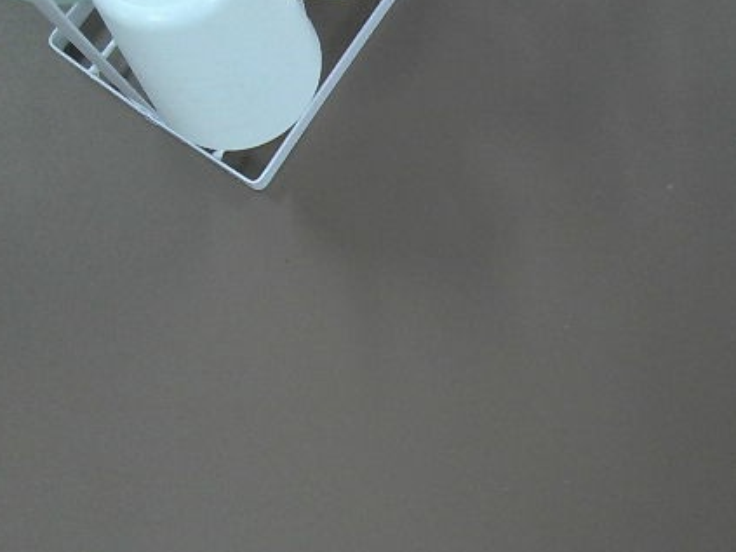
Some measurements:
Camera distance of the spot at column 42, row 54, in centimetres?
~45cm

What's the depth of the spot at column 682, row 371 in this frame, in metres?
~0.41m

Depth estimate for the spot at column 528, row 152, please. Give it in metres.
~0.43m

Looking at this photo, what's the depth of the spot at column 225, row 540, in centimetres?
~41cm

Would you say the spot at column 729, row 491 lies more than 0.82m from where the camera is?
no

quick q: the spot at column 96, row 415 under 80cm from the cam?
yes

